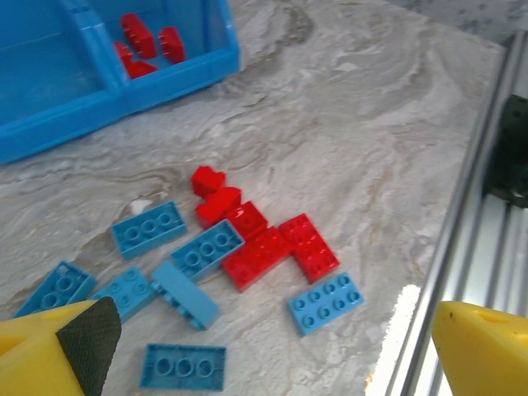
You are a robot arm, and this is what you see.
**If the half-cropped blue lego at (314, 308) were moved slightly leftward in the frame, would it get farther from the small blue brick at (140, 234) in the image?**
no

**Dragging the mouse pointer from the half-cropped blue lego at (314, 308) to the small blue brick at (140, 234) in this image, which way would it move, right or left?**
left

